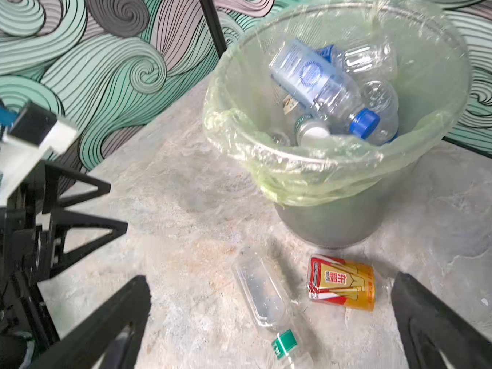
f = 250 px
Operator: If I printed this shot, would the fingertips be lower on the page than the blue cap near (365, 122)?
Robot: Yes.
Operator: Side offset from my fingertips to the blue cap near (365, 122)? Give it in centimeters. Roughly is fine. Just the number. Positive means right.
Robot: +11
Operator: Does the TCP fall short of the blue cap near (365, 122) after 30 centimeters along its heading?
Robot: No.
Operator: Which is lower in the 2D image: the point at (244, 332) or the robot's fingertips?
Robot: The point at (244, 332).
